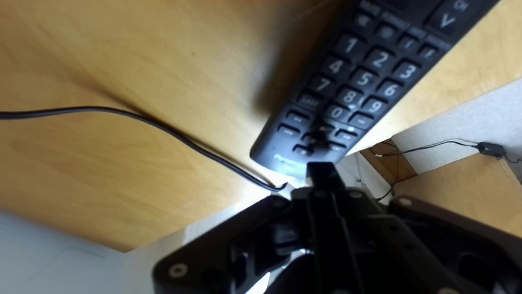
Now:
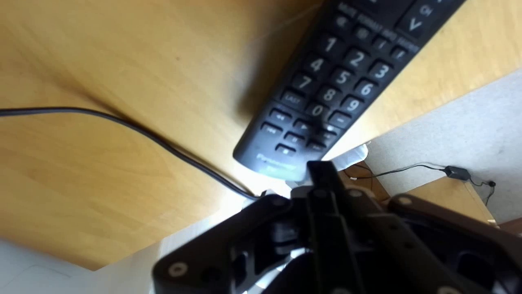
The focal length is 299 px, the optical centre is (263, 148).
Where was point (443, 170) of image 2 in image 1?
[476, 146]
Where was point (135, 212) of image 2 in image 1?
[159, 201]
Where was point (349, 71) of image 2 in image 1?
[372, 72]
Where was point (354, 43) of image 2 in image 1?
[377, 43]
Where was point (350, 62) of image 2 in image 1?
[373, 63]
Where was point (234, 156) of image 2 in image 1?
[251, 155]
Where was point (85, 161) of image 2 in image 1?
[109, 155]
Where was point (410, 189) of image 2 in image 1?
[439, 166]
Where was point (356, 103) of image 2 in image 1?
[379, 104]
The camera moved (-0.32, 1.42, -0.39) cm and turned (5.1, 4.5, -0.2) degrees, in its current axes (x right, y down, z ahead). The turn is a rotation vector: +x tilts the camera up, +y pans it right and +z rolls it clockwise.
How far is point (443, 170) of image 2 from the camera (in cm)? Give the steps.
In image 1: (476, 146)
Lens distortion: small
Corrected for the turn = (476, 146) rotated by (-5.1, -4.5, 0.2) degrees = (443, 173)
Shift in y = 173 − 170 = 3 px, too small to triangulate
Depth by eye ≈ 135.3 cm
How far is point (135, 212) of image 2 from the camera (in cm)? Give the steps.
In image 1: (159, 201)
Lens distortion: small
Corrected for the turn = (159, 201) rotated by (-5.1, -4.5, 0.2) degrees = (129, 231)
Shift in y = 231 − 212 = 19 px
Pixels from centre = 231 − 148 = 83 px
Depth = (focal length × move down − pixels from centre × move ahead) / shift = (299 × 1.42 − 83 × (-0.39)) / 19 = (424.58 − (-32.37)) / 19 = 456.95 / 19 = 24.1 cm
